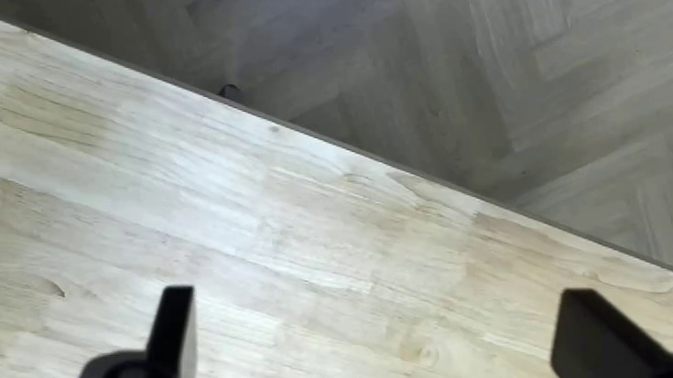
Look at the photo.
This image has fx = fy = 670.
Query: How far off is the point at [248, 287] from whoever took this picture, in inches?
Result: 26.4 in
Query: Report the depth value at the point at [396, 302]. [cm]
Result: 70.3 cm
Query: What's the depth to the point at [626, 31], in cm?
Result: 137.2 cm
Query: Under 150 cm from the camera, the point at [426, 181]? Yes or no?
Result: Yes
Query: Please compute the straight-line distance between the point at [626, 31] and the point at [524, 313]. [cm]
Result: 84.4 cm
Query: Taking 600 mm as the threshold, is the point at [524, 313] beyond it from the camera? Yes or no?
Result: Yes
